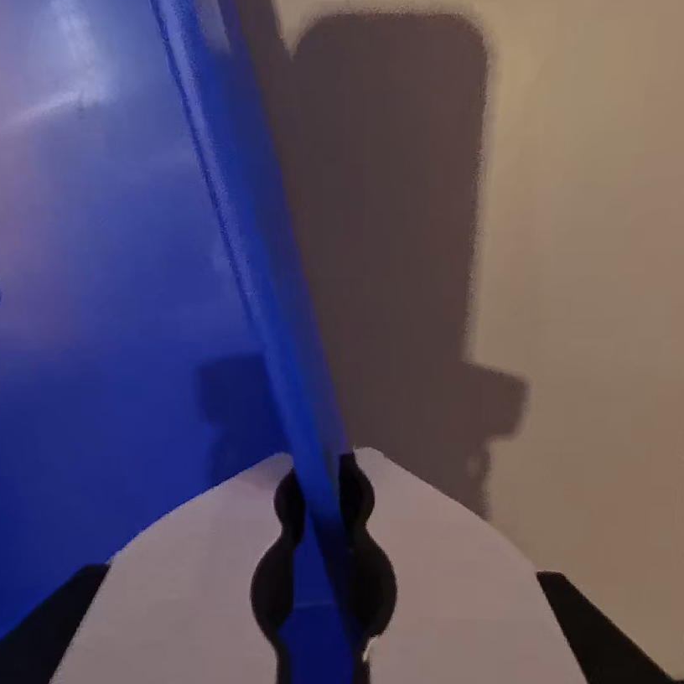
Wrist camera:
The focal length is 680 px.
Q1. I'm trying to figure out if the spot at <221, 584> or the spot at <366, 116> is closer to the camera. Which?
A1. The nearer to the camera, of the spot at <221, 584> and the spot at <366, 116>, is the spot at <221, 584>.

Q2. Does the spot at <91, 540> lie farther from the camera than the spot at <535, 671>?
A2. yep

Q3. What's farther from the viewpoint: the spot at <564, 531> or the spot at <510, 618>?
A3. When the spot at <564, 531> and the spot at <510, 618> are compared by camera distance, the farther is the spot at <564, 531>.

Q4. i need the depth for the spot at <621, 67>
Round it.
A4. In this image, the depth of the spot at <621, 67> is roughly 18cm.

